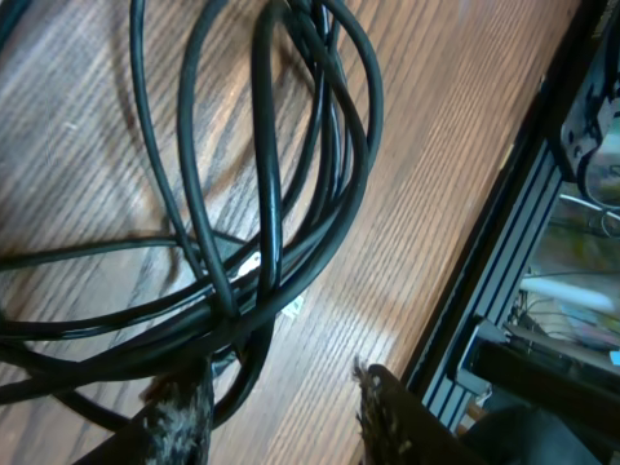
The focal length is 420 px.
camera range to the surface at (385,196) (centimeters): 22.1
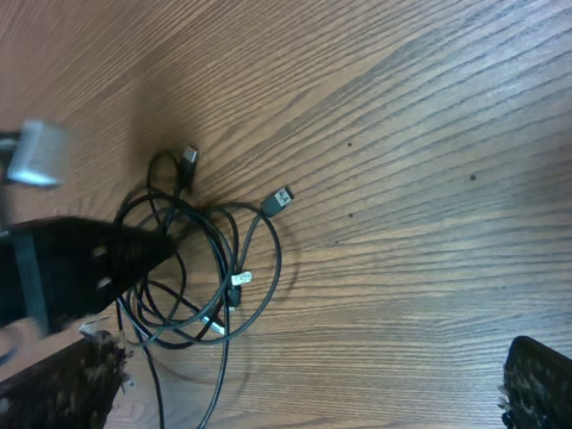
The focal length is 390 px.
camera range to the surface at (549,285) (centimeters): 23.1
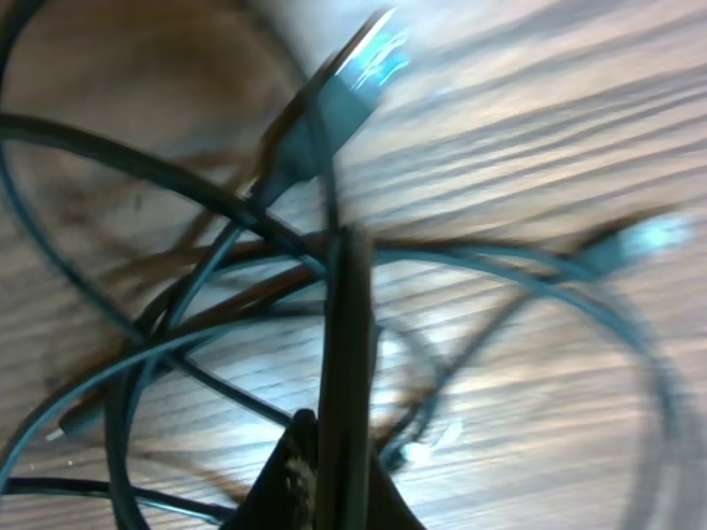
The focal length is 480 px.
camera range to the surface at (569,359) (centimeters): 18.1
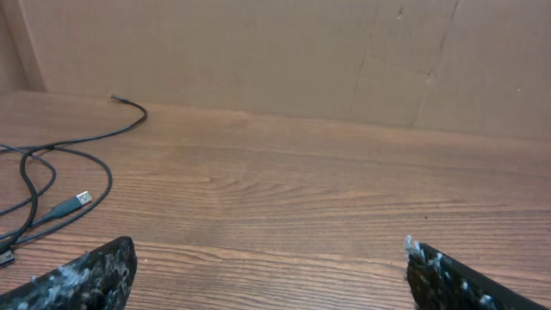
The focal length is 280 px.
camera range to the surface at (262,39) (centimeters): 54.4
